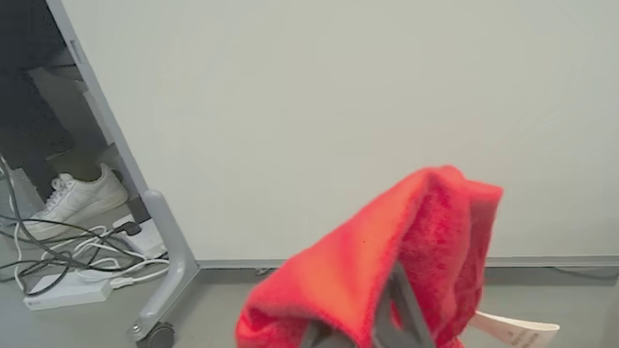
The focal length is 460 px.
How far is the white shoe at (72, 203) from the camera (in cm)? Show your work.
True span ≈ 13.9 cm
Opposite edges: (57, 179), (83, 220)
Apparent span = √((83 − 57)² + (220 − 179)²) = 49 px
Distance from the camera = focal length × true span / apparent span = 460 × 13.9 / 49 = 130.5 cm
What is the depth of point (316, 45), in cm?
64.4
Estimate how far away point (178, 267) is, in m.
0.918
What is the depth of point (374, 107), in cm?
67.9
